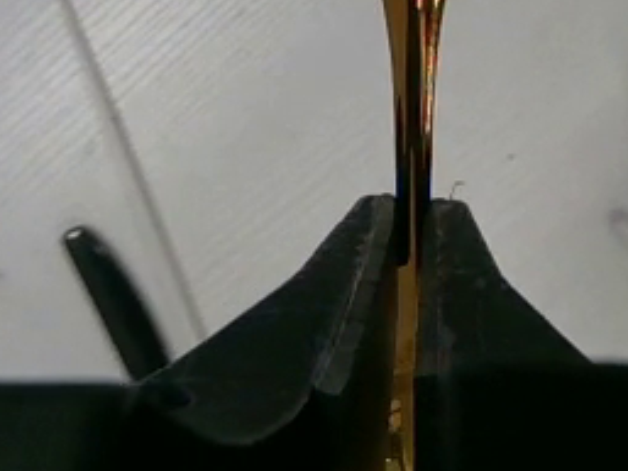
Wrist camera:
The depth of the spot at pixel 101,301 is 37.4 centimetres.
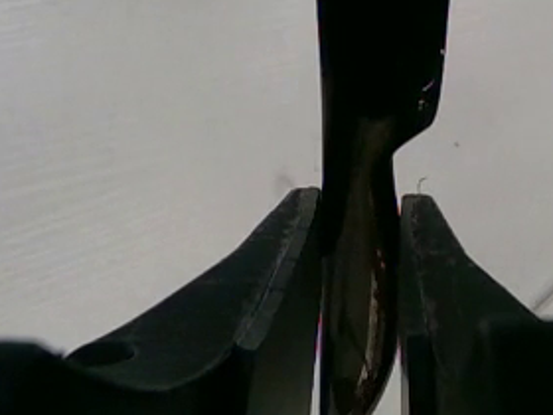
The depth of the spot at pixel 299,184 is 38.8 centimetres.
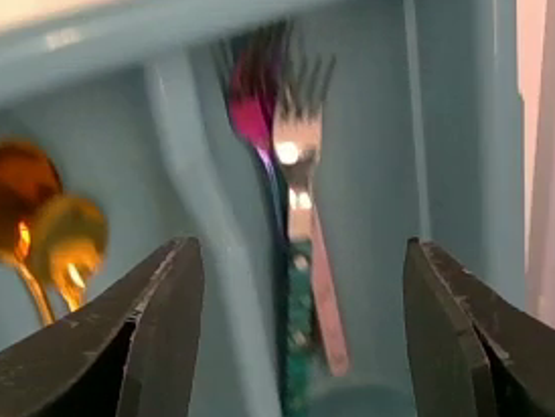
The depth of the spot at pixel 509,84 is 32.7 centimetres.
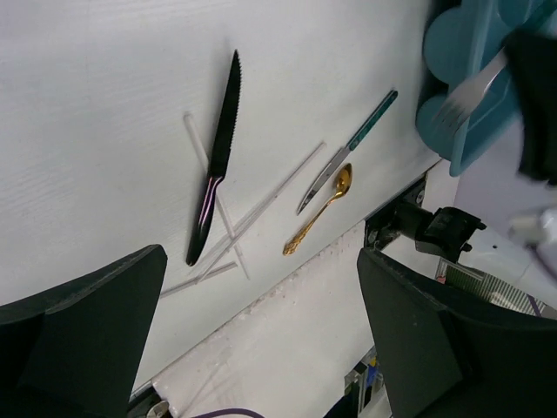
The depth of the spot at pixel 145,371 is 38.9 centimetres.
